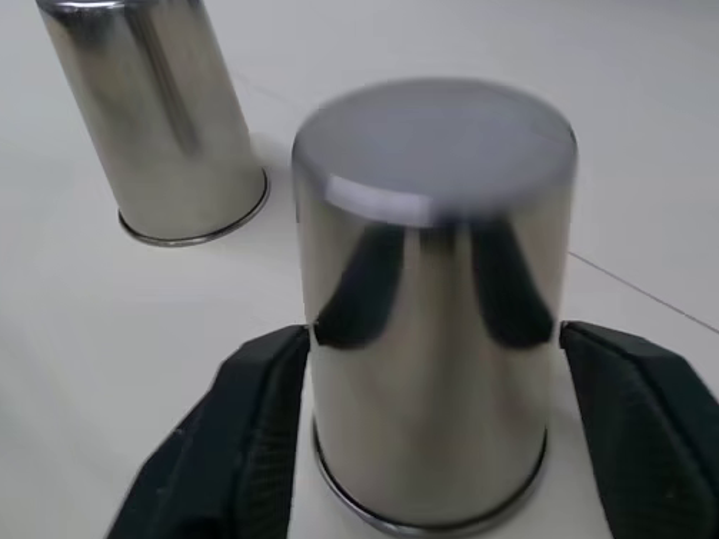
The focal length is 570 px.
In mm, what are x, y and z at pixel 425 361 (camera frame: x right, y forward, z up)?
(12, 98, -16)

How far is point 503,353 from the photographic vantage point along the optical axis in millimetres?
101

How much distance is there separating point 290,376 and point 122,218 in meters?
0.174

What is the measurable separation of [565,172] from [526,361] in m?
0.036

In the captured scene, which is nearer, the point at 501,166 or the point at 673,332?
the point at 501,166

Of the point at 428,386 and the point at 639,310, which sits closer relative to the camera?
the point at 428,386

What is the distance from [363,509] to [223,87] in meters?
0.149

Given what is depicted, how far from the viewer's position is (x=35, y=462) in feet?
0.515

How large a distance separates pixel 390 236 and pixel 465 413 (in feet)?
0.136

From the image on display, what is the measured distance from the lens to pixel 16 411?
6.70 inches

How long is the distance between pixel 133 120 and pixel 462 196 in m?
0.142

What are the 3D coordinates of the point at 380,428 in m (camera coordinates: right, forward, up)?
(0.004, 0.112, -0.032)

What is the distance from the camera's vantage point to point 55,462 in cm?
15.6

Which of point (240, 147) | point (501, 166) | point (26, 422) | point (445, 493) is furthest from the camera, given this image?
point (240, 147)

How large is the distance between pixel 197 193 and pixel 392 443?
134mm

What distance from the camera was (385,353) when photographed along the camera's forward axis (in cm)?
10.0

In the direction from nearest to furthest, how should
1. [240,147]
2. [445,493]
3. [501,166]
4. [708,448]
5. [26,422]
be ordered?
[708,448], [501,166], [445,493], [26,422], [240,147]

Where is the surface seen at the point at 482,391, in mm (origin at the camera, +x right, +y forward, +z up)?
(23, 104, -23)

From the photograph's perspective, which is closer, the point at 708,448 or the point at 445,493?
the point at 708,448

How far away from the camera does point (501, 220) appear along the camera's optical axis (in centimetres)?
8.7

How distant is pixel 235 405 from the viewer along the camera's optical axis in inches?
2.78

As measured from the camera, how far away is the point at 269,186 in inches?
9.61

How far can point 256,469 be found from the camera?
0.214 ft
